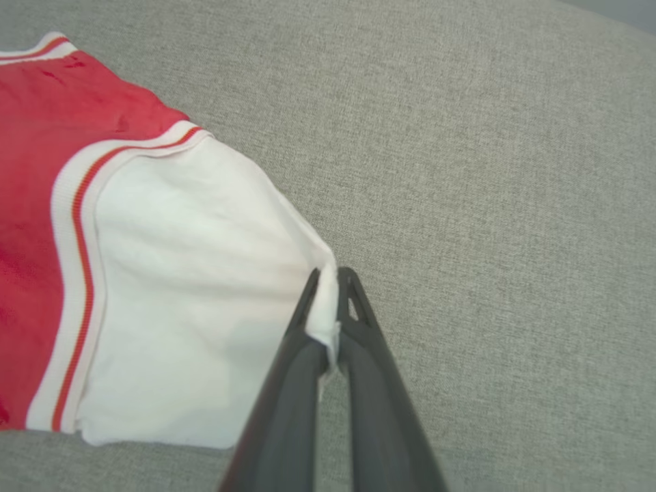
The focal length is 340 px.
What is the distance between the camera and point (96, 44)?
0.167 metres

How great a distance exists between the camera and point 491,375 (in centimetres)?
15.1

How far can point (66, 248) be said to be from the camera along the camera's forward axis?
0.418 feet

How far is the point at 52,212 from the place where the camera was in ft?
0.416

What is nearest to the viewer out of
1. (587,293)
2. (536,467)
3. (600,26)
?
(536,467)

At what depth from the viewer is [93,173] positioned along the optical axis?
130mm

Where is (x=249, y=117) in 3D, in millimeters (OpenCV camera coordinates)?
(-40, -64, 166)

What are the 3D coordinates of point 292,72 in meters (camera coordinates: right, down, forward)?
(-0.019, -0.093, 0.176)

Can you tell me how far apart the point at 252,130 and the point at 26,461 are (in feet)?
0.558

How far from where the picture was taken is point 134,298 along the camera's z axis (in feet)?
0.424

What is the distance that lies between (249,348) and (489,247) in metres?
0.121

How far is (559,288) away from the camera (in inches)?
6.50

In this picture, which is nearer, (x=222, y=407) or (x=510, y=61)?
(x=222, y=407)

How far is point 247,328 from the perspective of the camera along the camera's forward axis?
5.02 inches

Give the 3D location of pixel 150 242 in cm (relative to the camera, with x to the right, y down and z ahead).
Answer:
(-7.0, -0.1, 12.8)

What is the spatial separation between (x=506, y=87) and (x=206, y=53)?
0.169 meters

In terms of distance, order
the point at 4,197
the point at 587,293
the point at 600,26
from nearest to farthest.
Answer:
the point at 4,197
the point at 587,293
the point at 600,26

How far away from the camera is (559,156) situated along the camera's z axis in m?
0.184

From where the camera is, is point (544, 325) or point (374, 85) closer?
point (544, 325)

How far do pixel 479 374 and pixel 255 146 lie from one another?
0.148 m

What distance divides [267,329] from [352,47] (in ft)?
0.523

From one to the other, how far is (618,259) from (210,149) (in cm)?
21.1

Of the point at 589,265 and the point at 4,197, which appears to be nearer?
the point at 4,197
